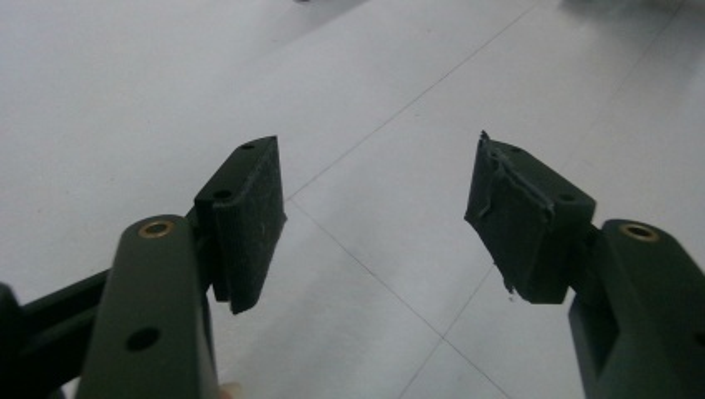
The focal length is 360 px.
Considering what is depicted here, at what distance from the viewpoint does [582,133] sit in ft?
0.747

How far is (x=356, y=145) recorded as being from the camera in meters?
0.198

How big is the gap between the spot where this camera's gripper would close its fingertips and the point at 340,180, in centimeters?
7.8

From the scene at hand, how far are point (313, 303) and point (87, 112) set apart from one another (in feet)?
0.508

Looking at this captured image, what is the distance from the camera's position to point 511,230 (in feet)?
0.296

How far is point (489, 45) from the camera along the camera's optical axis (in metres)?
0.264

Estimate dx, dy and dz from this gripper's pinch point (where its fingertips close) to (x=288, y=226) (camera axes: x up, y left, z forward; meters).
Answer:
(-0.017, 0.034, 0.060)

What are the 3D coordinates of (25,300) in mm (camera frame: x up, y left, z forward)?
(-38, 124, 137)

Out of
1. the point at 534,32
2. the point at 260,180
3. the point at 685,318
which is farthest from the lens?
the point at 534,32

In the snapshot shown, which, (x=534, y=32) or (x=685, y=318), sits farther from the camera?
(x=534, y=32)

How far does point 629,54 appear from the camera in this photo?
284 mm

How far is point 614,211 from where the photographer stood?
19.8cm

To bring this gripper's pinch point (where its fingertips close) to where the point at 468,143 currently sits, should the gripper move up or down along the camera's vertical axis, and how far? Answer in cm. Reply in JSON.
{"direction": "up", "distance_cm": 2.8}

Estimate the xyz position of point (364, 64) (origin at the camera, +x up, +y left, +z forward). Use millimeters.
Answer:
(88, -8, 235)

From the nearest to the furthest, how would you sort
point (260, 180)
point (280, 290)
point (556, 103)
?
point (260, 180), point (280, 290), point (556, 103)

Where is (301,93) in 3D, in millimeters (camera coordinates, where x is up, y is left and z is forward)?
(63, 30, 213)

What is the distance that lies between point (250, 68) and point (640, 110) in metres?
0.265

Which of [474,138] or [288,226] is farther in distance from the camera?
[474,138]

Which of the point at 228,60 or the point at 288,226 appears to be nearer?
the point at 288,226

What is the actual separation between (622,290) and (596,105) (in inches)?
9.12

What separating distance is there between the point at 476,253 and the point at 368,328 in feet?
0.211

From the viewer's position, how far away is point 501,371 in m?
0.146

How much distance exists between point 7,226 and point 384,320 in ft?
0.534

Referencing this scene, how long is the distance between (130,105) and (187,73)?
0.120 feet

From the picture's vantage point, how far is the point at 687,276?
64 mm

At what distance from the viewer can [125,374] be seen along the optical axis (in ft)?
0.161

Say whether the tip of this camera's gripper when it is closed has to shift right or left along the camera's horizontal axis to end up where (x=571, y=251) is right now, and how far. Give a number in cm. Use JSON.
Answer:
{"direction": "right", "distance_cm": 4.4}
